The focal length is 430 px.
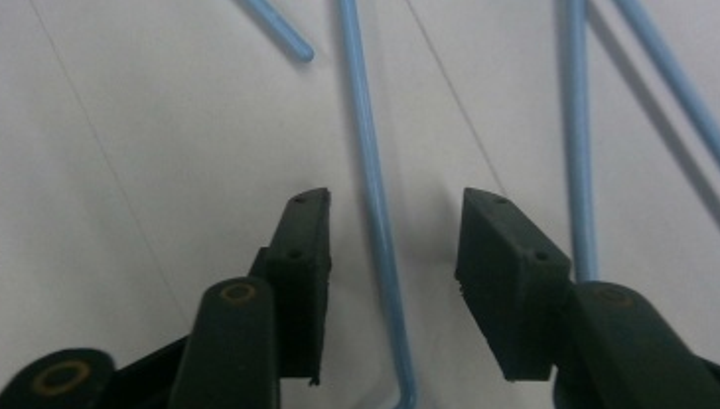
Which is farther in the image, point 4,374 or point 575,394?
point 4,374

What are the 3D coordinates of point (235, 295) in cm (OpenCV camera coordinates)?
(-2.0, 1.4, 6.7)

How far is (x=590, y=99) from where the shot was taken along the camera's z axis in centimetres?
11.6

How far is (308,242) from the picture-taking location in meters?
0.07

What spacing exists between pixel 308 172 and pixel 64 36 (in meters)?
0.07

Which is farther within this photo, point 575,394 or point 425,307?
point 425,307

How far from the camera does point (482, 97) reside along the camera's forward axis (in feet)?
0.38

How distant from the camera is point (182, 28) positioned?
0.373 feet

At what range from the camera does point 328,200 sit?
0.11 metres

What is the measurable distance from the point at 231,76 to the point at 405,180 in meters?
0.05

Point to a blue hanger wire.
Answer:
(369,164)

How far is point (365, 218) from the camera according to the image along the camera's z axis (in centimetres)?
11.5

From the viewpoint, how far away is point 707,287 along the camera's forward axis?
116 mm

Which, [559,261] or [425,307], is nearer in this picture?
[559,261]

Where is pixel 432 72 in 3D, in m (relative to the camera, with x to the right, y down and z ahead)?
(0.020, -0.035, 0.115)

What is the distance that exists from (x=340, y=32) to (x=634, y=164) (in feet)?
0.28

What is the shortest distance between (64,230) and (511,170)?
12.1 centimetres

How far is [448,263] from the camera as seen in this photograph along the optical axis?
0.378 ft
